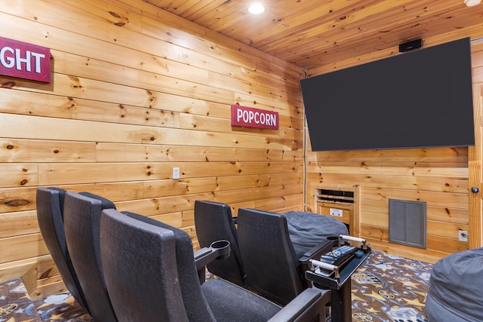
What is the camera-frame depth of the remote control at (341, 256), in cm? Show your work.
Opposite edges: (325, 263), (356, 247)
Actual size across the view ~ 17.3 cm
Apparent size = sqrt((356 - 325)**2 + (263 - 247)**2) = 35 px
Focal length ~ 270 px
Depth = focal length * actual size / apparent size = 270 * 17.3 / 35 = 133.5 cm
